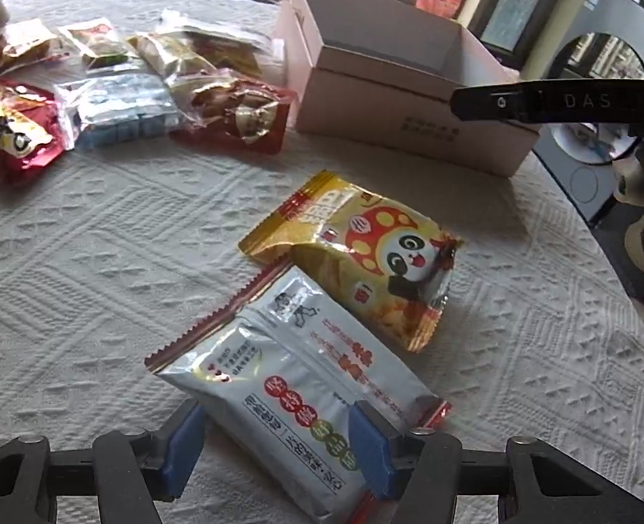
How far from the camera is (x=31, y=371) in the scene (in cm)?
15.5

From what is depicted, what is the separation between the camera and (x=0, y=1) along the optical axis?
0.27 m

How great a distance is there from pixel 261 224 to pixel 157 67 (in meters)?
0.16

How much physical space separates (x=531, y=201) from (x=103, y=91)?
33.8cm

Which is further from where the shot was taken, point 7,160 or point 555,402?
point 555,402

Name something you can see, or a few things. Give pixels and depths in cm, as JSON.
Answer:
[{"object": "silver foil snack packet", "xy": [305, 385], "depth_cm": 16.4}, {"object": "pink cardboard box", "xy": [410, 123], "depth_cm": 32.2}, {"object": "white quilted worktop", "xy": [24, 273], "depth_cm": 18.1}]

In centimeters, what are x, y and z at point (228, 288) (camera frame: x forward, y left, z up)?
(21.2, 4.3, -1.2)

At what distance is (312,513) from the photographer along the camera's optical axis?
5.89 inches

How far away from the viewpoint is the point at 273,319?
0.18 metres

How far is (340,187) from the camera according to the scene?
25.7 cm

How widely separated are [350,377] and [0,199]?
19.8 cm

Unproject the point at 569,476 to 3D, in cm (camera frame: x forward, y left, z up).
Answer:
(7.5, -5.0, -4.0)

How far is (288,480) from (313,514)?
0.02m

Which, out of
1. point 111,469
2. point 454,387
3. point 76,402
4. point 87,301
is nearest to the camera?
point 111,469

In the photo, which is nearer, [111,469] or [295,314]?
[111,469]

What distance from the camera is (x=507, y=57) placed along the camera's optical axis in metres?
1.75

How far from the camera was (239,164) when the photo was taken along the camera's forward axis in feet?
0.90

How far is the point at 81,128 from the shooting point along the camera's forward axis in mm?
241
